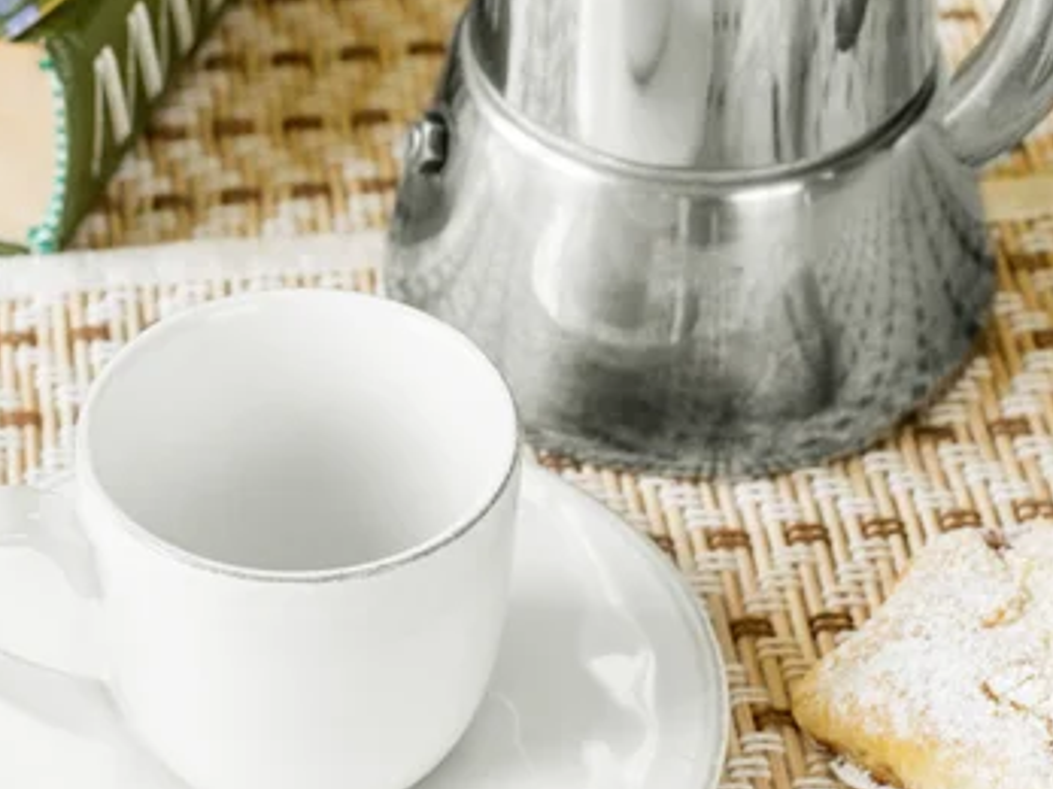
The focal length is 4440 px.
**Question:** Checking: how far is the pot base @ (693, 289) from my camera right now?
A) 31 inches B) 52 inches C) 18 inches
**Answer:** A

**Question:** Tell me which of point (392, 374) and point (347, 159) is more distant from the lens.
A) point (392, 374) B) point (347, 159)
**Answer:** B

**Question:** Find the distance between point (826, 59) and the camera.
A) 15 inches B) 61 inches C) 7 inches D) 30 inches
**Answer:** D

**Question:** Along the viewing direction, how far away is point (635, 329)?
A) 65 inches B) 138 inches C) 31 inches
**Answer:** C

